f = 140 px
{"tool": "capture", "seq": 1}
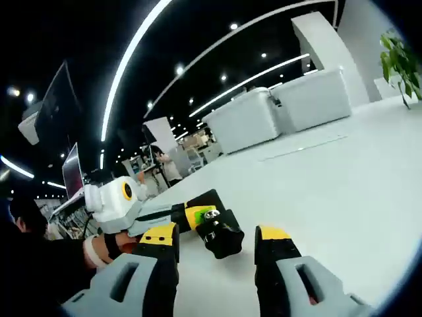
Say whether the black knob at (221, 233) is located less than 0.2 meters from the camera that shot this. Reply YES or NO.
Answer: YES
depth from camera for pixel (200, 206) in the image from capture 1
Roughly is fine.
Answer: roughly 0.2 meters
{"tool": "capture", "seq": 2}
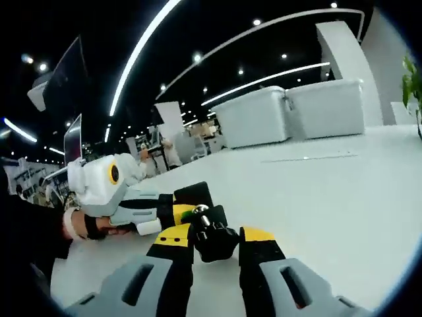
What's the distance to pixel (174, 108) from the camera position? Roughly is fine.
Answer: roughly 4.6 meters
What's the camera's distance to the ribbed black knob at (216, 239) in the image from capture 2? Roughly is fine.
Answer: roughly 0.1 meters
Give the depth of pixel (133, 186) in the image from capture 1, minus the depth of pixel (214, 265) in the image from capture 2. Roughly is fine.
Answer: 1.1 meters
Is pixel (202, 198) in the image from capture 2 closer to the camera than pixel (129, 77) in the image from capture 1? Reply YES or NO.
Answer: YES
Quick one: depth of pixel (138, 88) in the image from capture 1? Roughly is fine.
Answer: roughly 2.6 meters
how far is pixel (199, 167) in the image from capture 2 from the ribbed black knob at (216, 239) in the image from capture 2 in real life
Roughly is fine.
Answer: roughly 0.5 meters
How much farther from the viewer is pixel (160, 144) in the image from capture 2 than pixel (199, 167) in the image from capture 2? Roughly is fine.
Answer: roughly 1.1 meters
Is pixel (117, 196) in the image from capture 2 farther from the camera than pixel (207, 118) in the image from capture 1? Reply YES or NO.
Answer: NO
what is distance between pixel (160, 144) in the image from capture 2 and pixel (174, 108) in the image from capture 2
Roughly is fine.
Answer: roughly 3.5 meters
